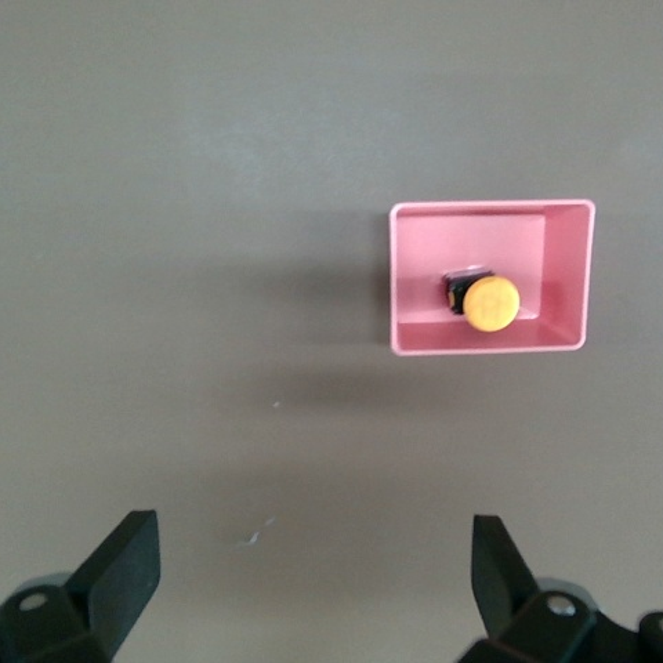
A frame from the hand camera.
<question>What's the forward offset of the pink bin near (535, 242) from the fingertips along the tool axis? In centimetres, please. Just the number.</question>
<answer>29.6</answer>
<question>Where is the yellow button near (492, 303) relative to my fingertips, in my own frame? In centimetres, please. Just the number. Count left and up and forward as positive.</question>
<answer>[-10.9, +5.6, +21.8]</answer>
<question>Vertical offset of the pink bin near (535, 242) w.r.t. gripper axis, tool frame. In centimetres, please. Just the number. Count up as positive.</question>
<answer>+10.3</answer>
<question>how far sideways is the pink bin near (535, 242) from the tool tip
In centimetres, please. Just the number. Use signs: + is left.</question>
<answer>-16.4</answer>
